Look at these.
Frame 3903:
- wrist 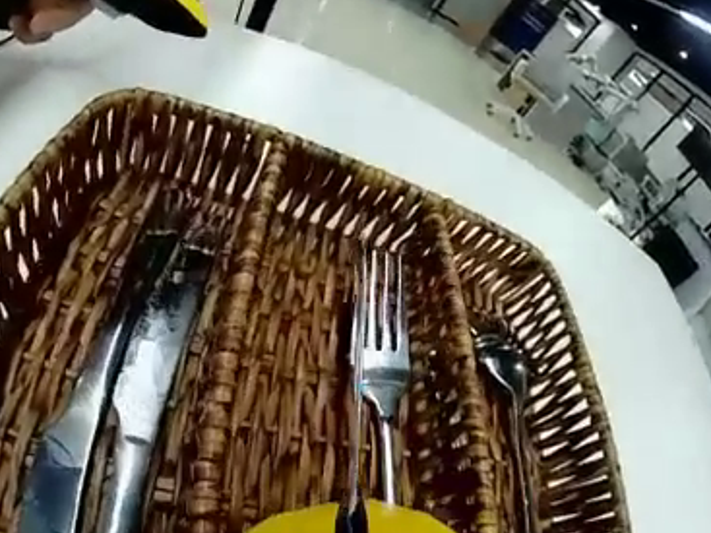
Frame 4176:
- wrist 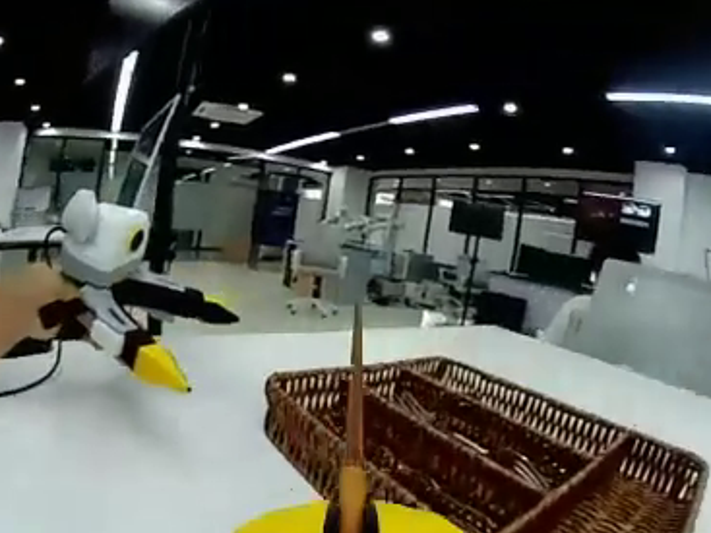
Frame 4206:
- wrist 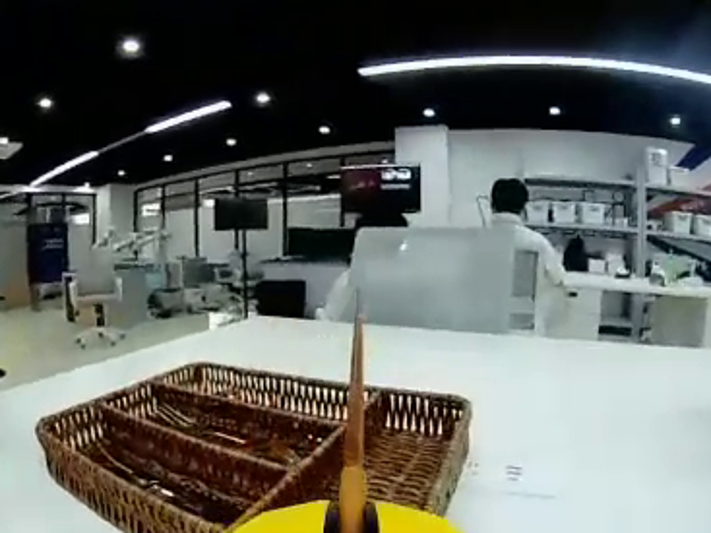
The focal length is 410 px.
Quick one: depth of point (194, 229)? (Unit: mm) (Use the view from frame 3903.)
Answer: 177 millimetres
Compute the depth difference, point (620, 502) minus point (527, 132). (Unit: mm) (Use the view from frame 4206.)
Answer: -4623 millimetres
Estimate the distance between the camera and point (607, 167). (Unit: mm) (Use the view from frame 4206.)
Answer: 4412 millimetres
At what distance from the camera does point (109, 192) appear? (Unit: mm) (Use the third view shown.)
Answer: 5266 millimetres
